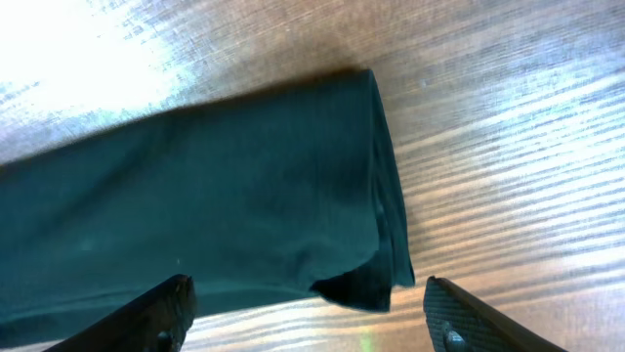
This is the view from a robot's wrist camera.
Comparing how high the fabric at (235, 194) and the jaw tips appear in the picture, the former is higher.
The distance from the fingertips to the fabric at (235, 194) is 0.09 m.
